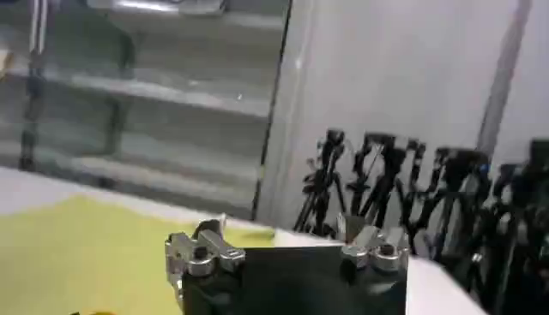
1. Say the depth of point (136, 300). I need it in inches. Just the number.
11.1
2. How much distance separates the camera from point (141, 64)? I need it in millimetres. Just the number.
1213
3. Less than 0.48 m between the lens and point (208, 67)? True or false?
false
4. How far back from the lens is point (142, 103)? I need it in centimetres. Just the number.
120.8
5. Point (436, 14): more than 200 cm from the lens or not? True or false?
false
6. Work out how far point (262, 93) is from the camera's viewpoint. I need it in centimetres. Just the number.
116.5
